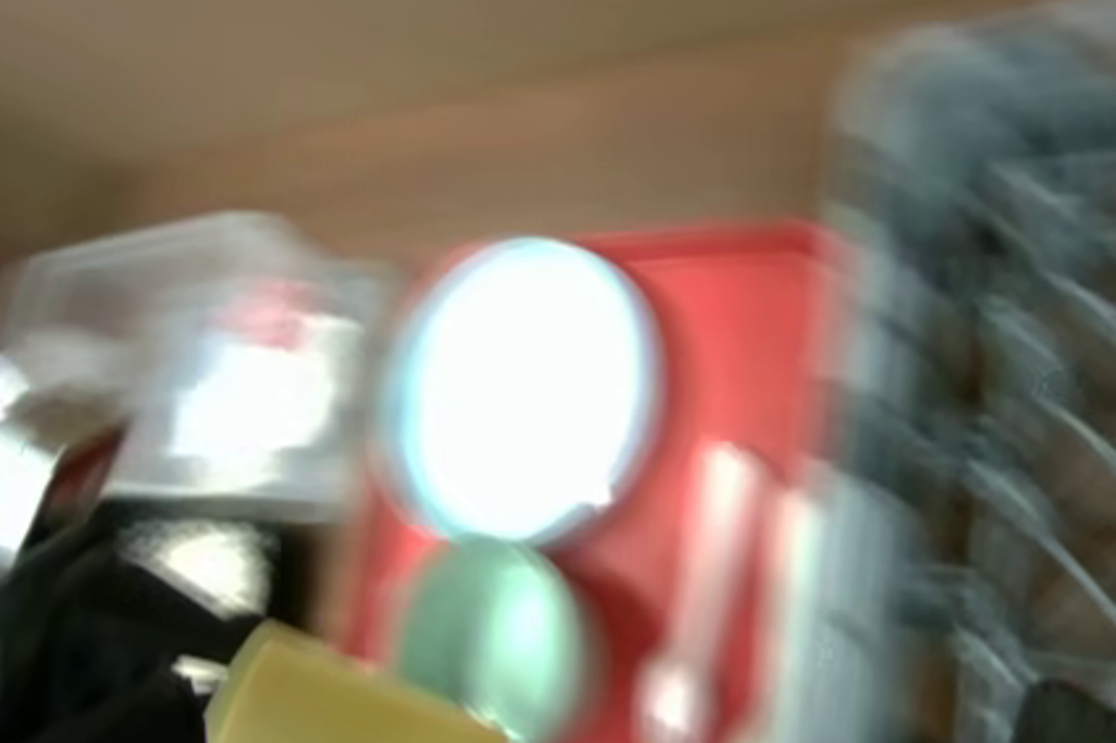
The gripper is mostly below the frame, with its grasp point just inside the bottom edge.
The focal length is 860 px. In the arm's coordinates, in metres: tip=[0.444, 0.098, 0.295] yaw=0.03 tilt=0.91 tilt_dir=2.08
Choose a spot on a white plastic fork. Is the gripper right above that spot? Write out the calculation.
White plastic fork: pixel (678, 670)
Where the gripper would land: (991, 717)
Gap right in the picture ≈ -0.137 m
Gap up in the picture ≈ 0.021 m
Picture right, in the arm's axes = (cos(yaw), sin(yaw)) = (cos(0.03), sin(0.03)) = (1.000, 0.030)
Picture up, in the arm's axes = (-sin(yaw), cos(yaw)) = (-0.030, 1.000)
Move = gap right * picture right + gap up * picture up = -0.137 * (1.000, 0.030) + 0.021 * (-0.030, 1.000) = (-0.138, 0.017) m
New position = tip + move = (0.444, 0.098) + (-0.138, 0.017) = (0.306, 0.115) m
Length of the move = sqrt((-0.138)^2 + 0.017^2) = 0.139 m
Lined up (within 0.02 m)? 0.139 >= 0.02, so no
